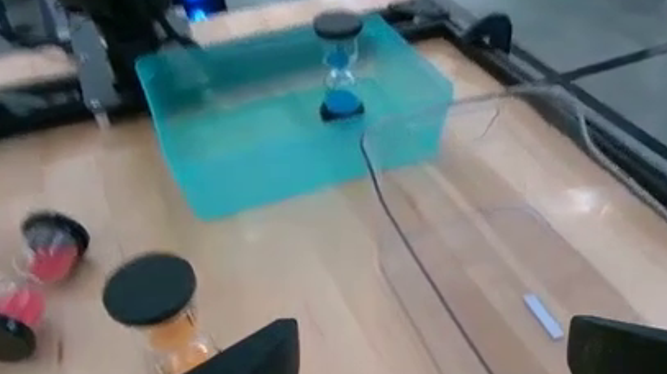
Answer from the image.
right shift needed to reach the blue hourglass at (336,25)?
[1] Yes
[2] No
[2] No
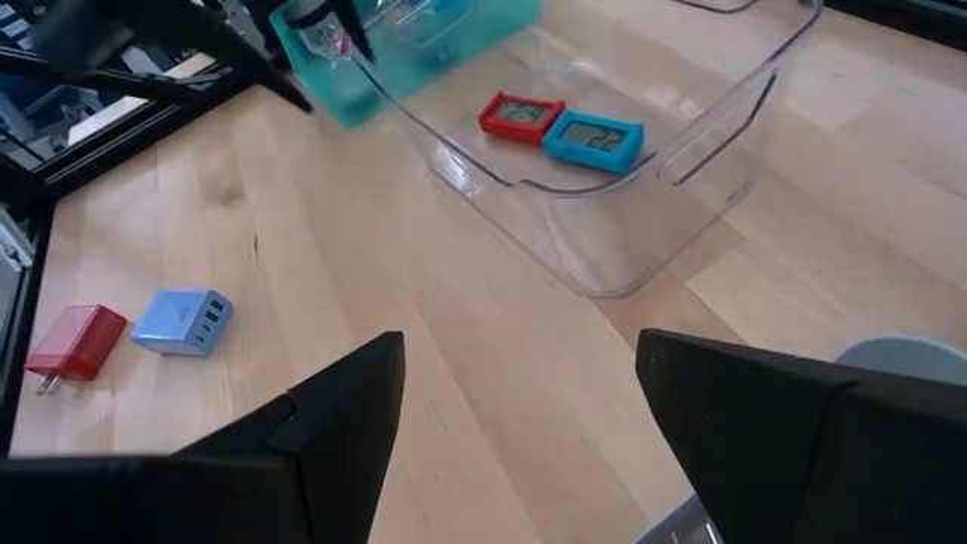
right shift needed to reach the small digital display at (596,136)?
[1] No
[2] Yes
[2] Yes
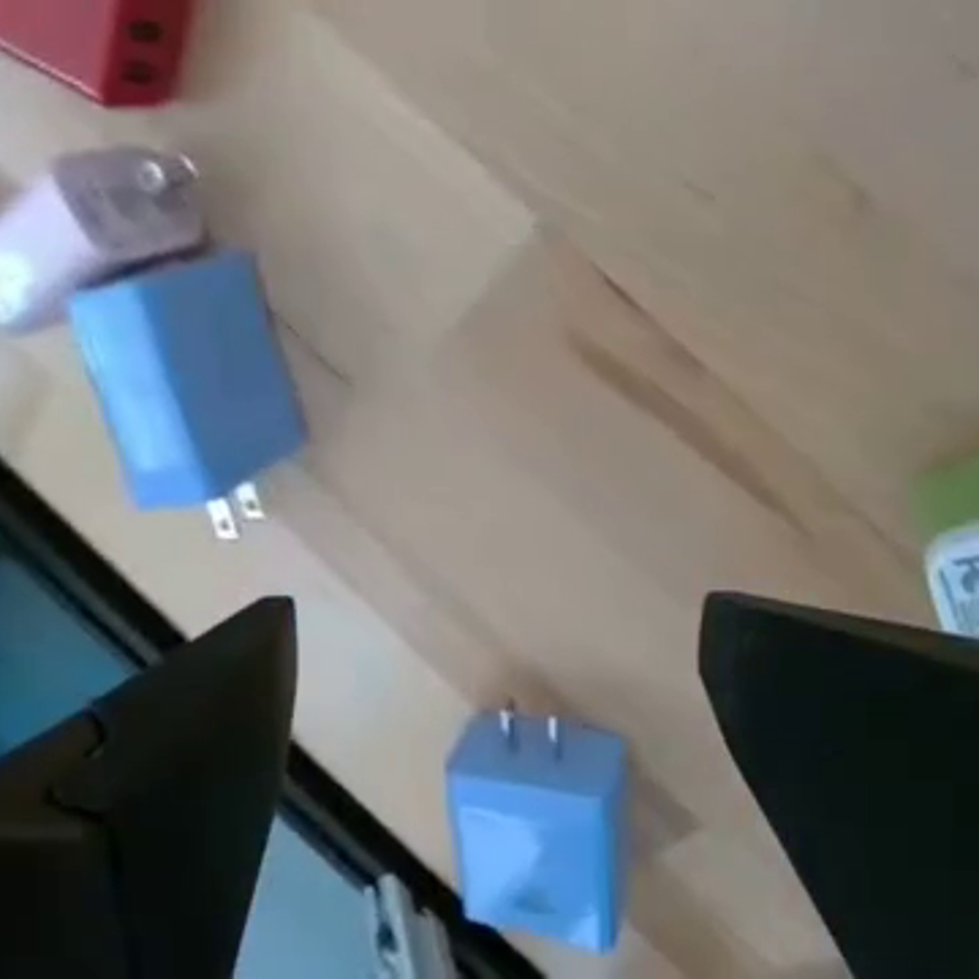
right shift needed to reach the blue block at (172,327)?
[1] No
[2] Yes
[1] No
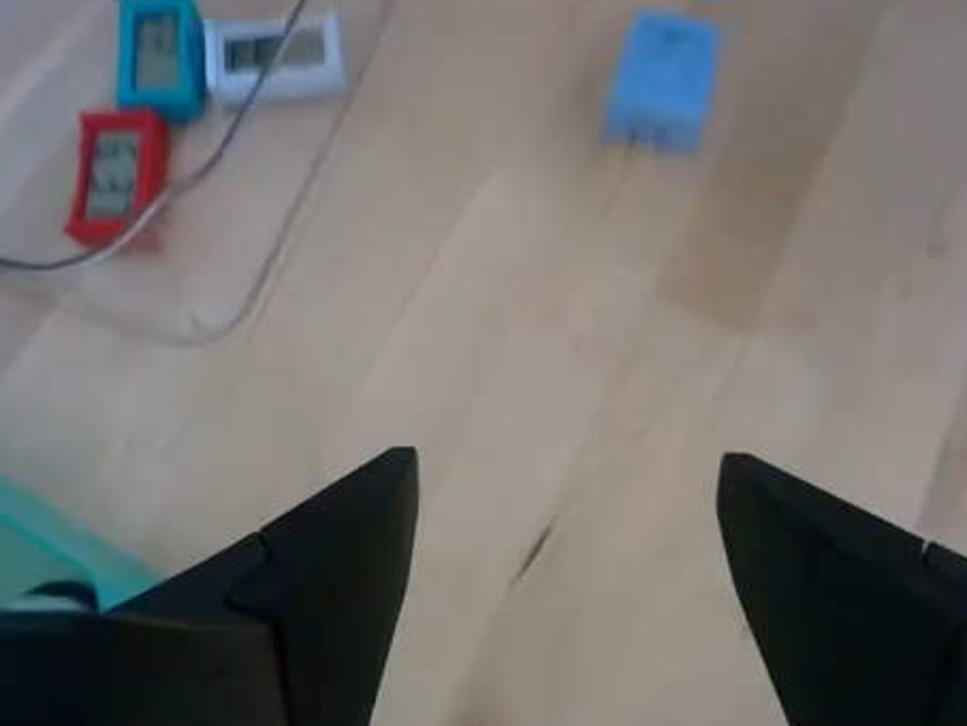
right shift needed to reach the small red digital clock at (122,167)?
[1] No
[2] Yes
[1] No
